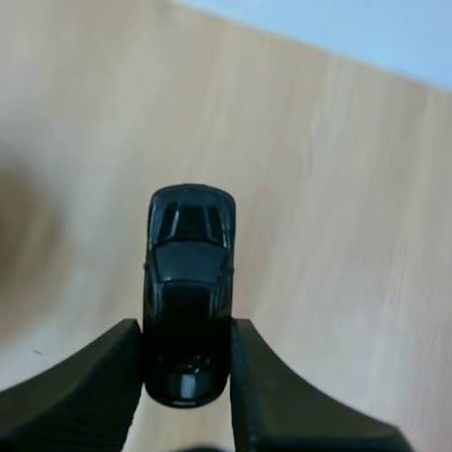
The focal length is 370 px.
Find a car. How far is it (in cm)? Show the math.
Pixel: (192, 217)
Opposite edges: (183, 407), (192, 185)
Span in the image = √((192 - 183)² + (407 - 185)²) = 222 px
True span ≈ 6.8 cm
Depth = focal length · true span / span in the image = 370 · 6.8 / 222 = 11.3 cm
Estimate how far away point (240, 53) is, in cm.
27.2
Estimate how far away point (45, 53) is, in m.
0.261
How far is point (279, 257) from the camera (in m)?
0.248
